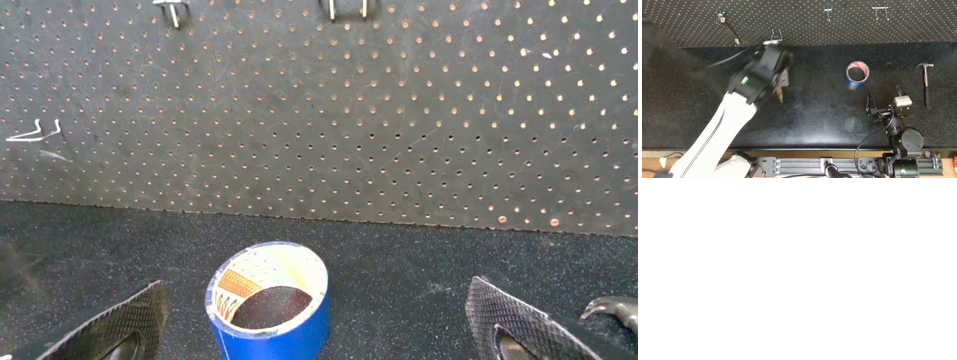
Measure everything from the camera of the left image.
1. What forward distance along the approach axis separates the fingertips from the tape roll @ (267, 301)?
13.2 cm from the fingertips.
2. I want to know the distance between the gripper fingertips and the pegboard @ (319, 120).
I estimate 25.7 cm.
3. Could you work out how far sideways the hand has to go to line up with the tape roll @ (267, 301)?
For the tape roll @ (267, 301): 4.7 cm left.
